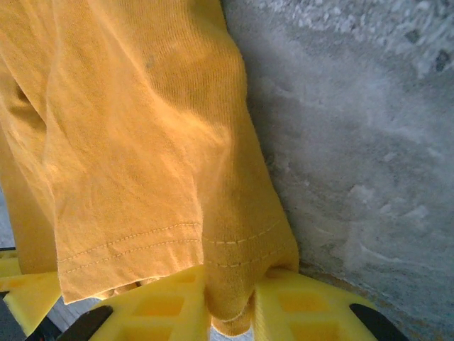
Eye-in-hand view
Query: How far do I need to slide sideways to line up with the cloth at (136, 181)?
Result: Close to 1.5 inches to the left.
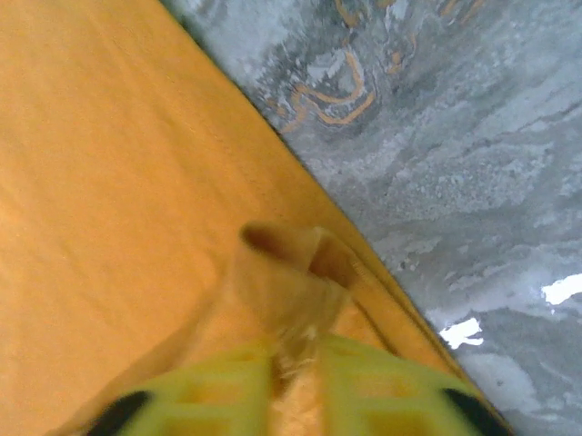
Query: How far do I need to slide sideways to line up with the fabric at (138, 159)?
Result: Close to 2.2 inches to the left.
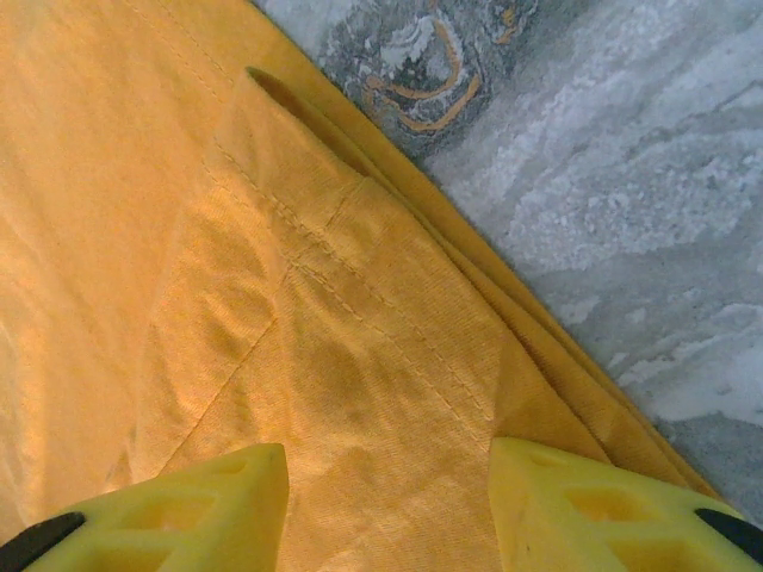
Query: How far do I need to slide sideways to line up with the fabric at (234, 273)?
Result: Close to 1.5 inches to the left.
